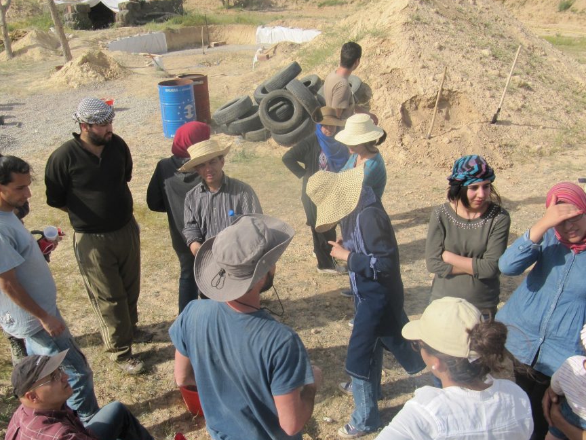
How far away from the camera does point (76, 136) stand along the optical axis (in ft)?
13.2

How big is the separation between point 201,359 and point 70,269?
15.4ft

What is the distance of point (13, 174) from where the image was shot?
304 centimetres

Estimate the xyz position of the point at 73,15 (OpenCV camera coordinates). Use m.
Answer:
(-13.25, -12.30, 30.49)

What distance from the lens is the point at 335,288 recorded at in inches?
227

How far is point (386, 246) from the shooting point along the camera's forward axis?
10.5 ft

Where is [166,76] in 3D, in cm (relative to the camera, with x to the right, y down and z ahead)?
(-438, -495, 1748)

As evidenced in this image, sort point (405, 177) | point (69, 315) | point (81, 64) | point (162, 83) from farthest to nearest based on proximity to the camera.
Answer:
point (81, 64), point (162, 83), point (405, 177), point (69, 315)

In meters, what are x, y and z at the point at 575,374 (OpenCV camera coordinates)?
(1.43, 0.78, 2.58)

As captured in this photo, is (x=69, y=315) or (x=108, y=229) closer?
(x=108, y=229)

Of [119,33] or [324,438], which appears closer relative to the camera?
[324,438]

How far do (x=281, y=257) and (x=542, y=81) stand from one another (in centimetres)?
828

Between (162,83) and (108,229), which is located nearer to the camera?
(108,229)

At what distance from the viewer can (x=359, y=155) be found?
13.2 ft

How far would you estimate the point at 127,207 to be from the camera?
13.9ft

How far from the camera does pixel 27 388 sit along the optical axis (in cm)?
237

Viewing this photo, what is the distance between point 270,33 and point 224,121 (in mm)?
17271

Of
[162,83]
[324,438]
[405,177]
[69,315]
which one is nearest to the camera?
[324,438]

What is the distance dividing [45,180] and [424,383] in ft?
11.4

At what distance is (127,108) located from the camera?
45.0ft

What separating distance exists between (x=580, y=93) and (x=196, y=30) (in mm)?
22538

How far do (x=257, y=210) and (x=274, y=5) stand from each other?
40.3 metres

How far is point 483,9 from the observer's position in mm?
13246
